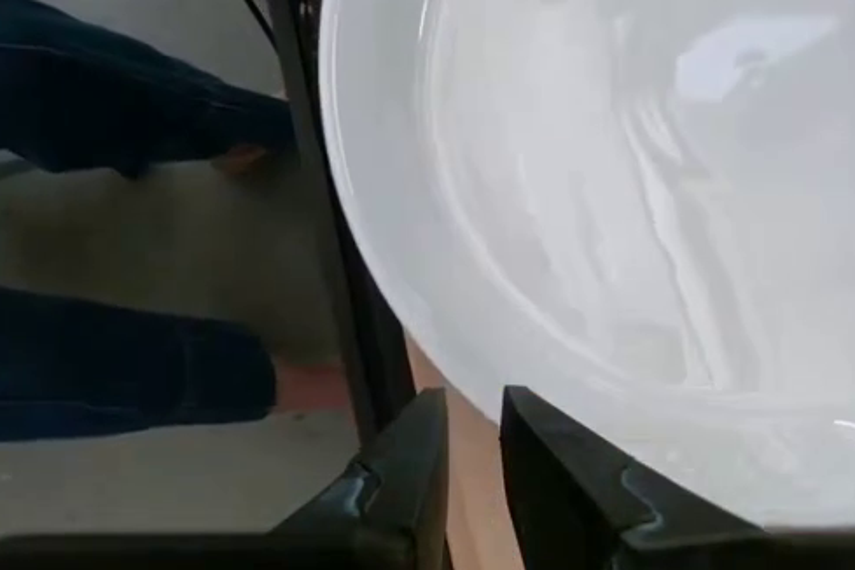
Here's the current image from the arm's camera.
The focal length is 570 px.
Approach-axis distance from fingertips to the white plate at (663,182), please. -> Close to 7.2 cm.
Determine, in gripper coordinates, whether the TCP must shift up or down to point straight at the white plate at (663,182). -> The gripper should go up.
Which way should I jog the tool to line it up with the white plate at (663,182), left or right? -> Right, I think.
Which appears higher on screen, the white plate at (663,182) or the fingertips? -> The white plate at (663,182) is higher in the photo.
